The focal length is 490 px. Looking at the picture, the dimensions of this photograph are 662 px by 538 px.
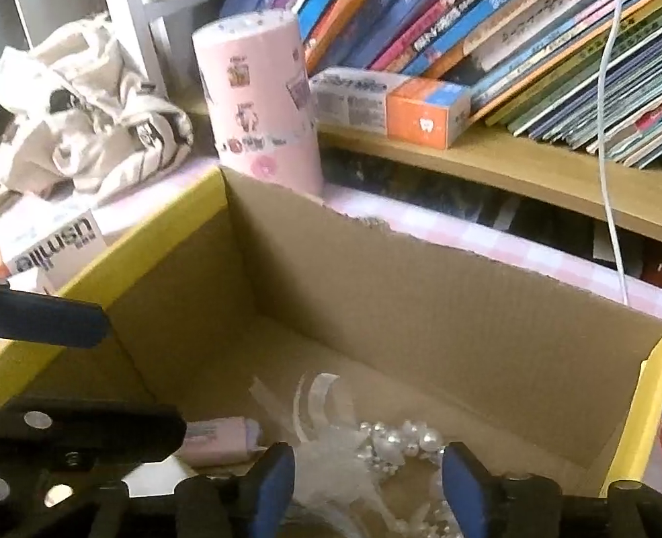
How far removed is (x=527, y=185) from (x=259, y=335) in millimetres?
235

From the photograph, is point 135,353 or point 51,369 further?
point 135,353

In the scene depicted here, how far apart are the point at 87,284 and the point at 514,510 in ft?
0.695

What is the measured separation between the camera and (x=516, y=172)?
1.246 feet

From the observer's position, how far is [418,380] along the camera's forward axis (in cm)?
27.5

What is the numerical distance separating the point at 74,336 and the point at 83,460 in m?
0.094

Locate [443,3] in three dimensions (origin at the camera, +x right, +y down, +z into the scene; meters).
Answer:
(0.091, -0.231, 0.383)

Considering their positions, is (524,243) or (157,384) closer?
(157,384)

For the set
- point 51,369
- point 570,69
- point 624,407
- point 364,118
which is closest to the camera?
point 624,407

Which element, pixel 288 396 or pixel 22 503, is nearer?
pixel 22 503

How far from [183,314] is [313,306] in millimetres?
76

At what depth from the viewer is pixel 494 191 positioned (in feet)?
1.763

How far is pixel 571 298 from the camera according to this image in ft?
0.587

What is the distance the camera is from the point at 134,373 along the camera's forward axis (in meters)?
0.262

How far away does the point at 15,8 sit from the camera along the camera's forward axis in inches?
37.17

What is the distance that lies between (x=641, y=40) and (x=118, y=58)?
51.6 cm

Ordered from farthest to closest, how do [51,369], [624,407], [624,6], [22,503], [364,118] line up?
1. [364,118]
2. [624,6]
3. [51,369]
4. [624,407]
5. [22,503]

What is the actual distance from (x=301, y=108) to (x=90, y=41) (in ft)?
1.116

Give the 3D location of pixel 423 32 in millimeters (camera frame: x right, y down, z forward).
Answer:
(78, -214, 411)

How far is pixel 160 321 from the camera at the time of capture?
268 millimetres

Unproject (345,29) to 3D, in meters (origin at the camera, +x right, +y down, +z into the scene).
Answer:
(0.011, -0.236, 0.454)

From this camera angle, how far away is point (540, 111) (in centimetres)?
39.3

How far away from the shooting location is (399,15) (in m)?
0.416
